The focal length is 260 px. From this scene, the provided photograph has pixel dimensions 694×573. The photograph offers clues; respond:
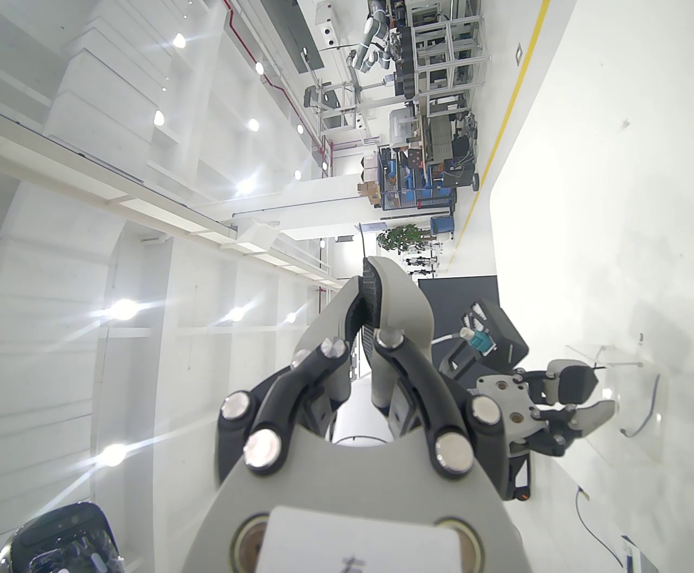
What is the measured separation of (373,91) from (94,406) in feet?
19.875

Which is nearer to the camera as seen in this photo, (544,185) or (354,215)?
(544,185)

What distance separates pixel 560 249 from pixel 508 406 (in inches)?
10.16

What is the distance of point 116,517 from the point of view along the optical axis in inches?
90.81

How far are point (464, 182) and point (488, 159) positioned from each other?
2.769 feet

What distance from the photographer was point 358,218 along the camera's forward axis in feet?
14.092

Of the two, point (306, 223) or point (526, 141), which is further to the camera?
point (306, 223)

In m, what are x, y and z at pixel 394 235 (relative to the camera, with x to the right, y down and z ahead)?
(0.693, -0.730, 5.235)

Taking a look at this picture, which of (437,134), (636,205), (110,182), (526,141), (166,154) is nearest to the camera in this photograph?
(636,205)

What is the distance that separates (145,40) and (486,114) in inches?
159.20

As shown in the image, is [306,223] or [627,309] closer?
[627,309]

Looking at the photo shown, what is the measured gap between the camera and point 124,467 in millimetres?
2479

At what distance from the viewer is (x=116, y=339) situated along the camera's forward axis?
250.6 cm

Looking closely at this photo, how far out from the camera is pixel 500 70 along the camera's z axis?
2.441m

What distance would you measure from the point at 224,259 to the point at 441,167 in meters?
3.621

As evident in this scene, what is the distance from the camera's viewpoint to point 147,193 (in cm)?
258.0

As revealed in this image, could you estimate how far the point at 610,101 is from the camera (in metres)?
0.254

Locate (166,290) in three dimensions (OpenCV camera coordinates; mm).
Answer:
(-2364, 219, 2985)

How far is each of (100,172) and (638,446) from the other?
3.557 meters

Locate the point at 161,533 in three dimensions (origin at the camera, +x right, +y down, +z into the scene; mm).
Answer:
(-2386, 3092, 2610)

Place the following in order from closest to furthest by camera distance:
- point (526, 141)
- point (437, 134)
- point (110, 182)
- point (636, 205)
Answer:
point (636, 205) < point (526, 141) < point (110, 182) < point (437, 134)

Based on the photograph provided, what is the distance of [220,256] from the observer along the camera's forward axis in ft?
12.327

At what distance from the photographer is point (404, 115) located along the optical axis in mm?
4159
